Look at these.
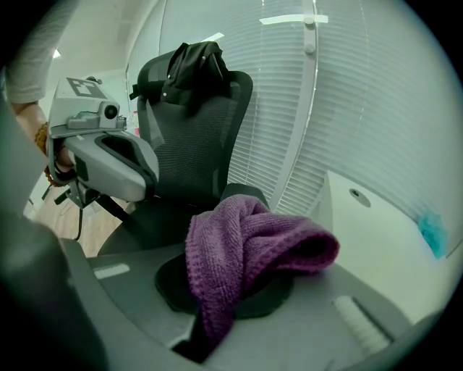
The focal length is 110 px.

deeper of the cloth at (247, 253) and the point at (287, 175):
the point at (287, 175)
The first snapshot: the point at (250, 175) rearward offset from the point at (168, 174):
0.101 m
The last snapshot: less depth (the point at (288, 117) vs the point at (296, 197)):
the point at (288, 117)
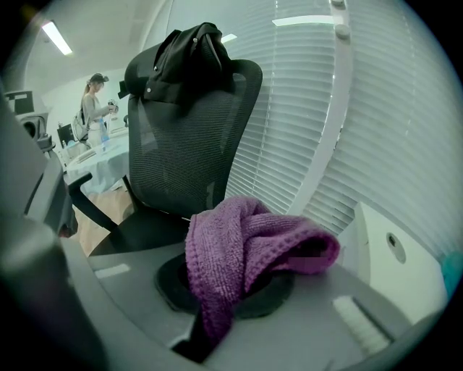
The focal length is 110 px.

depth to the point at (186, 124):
0.277 m
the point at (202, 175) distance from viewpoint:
0.311 m
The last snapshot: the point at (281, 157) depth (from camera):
0.306 m
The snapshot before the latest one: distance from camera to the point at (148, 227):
0.382 m
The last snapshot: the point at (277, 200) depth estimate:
0.367 m
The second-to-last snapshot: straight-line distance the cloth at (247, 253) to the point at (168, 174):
0.464 m
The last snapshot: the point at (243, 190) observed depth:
0.482 m
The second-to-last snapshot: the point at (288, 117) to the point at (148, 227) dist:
0.681 m
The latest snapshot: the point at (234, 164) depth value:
0.470 m
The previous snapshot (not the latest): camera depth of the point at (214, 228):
0.068 m
